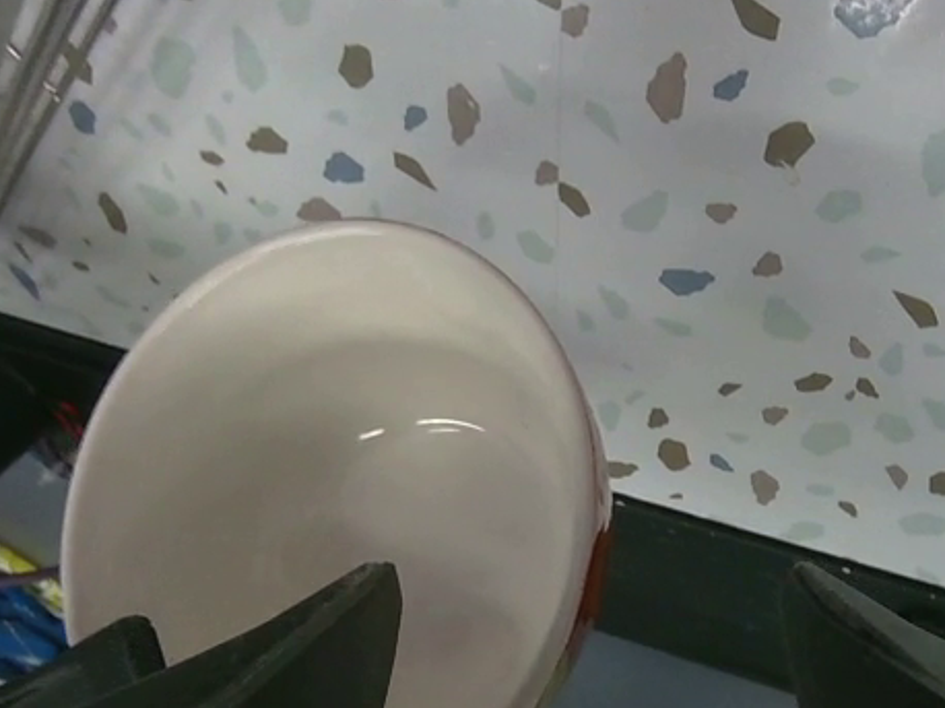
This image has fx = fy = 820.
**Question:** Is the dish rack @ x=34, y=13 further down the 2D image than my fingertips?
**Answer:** no

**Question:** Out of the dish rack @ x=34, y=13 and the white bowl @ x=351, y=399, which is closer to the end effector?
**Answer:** the white bowl

